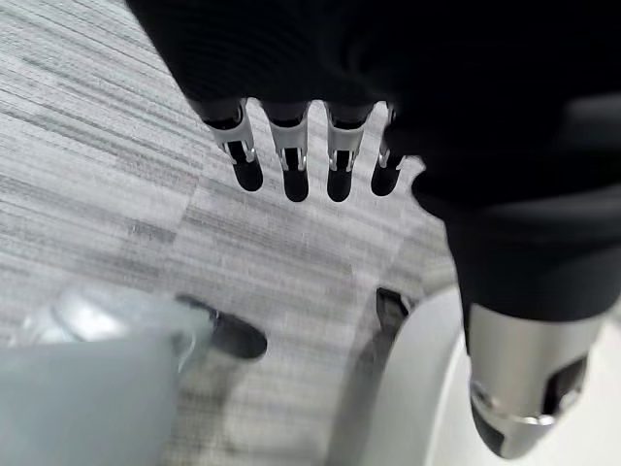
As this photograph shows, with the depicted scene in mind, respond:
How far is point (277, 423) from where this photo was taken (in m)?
0.534

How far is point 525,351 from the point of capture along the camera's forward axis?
2.44 inches

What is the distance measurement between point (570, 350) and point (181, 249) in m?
0.541

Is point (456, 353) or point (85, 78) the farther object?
point (85, 78)

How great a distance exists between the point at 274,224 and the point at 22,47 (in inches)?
19.43

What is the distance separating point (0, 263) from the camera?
1.434 ft

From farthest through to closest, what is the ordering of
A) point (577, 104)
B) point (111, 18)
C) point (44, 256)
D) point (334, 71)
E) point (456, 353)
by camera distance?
point (111, 18)
point (44, 256)
point (456, 353)
point (334, 71)
point (577, 104)

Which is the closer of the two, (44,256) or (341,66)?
(341,66)

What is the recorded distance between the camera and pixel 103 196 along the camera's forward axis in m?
0.492

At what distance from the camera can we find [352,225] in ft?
2.090

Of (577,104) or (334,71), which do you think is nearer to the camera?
(577,104)

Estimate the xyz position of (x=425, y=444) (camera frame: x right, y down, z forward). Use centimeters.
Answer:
(10.4, 18.5, 29.1)

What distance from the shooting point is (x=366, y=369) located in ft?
1.977

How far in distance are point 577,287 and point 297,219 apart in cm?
55.6

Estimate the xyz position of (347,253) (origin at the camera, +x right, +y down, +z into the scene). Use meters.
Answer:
(0.064, 0.007, 0.624)

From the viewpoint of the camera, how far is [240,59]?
0.222 feet

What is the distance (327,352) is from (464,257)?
55.3 cm

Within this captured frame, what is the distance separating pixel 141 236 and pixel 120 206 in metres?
0.058

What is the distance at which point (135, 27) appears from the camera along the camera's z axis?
546mm

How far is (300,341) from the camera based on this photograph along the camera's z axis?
56.7cm

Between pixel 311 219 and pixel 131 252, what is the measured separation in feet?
1.047

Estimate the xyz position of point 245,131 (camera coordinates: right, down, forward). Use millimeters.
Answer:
(-32, -54, 137)

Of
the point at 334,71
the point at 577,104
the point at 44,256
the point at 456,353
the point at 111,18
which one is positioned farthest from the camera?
the point at 111,18
